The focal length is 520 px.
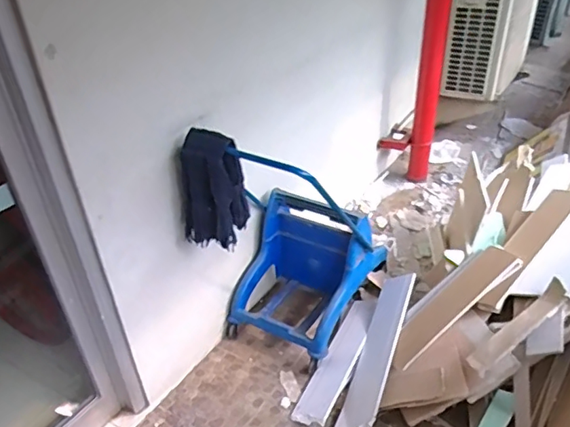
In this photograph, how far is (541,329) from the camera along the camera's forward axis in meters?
1.646

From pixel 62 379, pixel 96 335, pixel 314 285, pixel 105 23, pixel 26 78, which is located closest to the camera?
pixel 26 78

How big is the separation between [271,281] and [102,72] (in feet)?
3.796

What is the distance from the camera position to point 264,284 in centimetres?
220.3

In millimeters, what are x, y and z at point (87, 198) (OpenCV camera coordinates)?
(-504, -32, 1346)

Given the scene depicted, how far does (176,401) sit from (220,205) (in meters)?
0.771

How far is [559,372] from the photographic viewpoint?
1680mm

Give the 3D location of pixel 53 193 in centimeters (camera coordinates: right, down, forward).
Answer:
(-58.8, -4.6, 134.4)

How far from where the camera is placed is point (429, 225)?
8.884 ft

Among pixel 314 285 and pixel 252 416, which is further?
pixel 314 285

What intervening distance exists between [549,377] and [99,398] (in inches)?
58.46

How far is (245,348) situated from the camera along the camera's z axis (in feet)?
6.709

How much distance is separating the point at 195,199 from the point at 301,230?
69.3 centimetres

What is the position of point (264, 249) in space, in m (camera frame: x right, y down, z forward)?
(-0.084, 0.154, 2.129)

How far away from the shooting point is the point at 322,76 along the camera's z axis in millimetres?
2444

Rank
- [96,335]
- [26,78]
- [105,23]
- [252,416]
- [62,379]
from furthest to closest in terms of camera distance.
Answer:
[62,379] → [252,416] → [96,335] → [105,23] → [26,78]

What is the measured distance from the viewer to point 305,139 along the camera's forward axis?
2.414 metres

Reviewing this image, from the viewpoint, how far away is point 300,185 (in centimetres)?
204.8

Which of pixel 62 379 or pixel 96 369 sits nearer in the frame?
pixel 96 369

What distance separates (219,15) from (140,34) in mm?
372

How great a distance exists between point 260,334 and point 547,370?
1.043m

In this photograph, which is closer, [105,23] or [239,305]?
[105,23]

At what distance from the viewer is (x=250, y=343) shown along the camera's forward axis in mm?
2064
